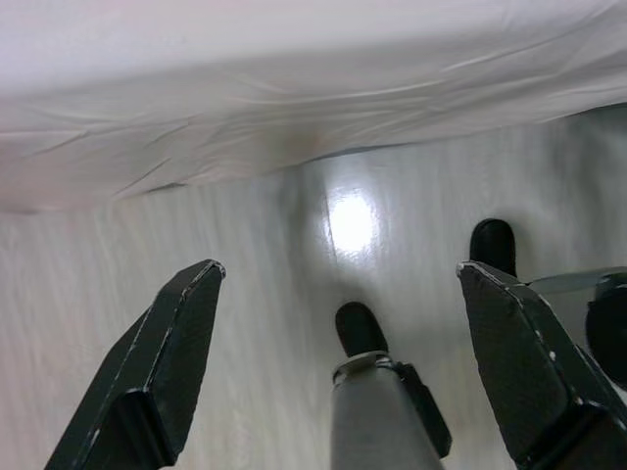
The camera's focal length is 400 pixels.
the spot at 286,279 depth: 70.2 centimeters
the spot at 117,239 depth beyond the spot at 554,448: 64.3 centimeters
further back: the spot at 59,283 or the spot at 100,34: the spot at 59,283
